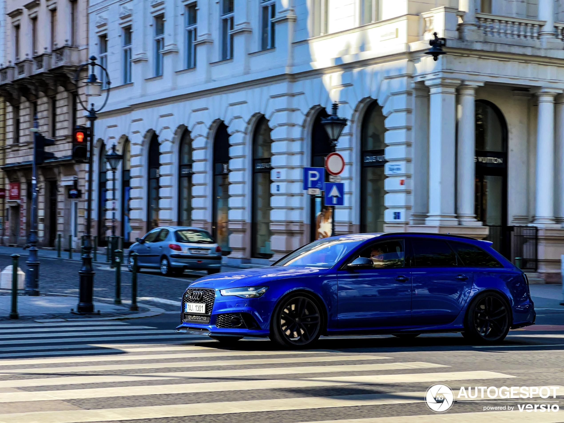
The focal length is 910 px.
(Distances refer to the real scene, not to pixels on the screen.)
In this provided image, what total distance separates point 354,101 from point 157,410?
21.2 meters

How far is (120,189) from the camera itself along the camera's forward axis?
41.8 metres

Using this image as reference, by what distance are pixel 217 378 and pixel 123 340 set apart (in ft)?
12.0

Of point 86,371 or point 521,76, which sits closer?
point 86,371

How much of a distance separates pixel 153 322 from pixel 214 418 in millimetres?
8418

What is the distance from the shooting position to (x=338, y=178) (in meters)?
27.6

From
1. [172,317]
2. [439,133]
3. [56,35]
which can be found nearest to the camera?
[172,317]

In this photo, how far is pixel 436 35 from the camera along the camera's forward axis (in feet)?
77.6

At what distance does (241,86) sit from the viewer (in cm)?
3266

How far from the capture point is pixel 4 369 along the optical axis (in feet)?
29.3

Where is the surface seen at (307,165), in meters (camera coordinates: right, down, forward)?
(0.84, -1.49, 29.64)

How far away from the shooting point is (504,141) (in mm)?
27016

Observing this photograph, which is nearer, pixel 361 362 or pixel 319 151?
pixel 361 362

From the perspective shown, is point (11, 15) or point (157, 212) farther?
point (11, 15)

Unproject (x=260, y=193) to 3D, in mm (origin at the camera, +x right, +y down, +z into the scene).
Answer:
(-760, -630, 32250)

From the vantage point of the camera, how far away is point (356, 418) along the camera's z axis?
6.57 m

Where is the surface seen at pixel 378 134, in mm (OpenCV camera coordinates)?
(2855, -2267, 26906)

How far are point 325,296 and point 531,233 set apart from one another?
53.3ft

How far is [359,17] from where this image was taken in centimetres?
2744

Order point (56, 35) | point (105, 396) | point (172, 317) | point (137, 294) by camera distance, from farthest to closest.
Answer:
point (56, 35), point (137, 294), point (172, 317), point (105, 396)

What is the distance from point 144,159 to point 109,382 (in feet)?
105

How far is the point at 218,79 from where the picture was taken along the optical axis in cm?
3419

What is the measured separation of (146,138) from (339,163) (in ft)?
72.5
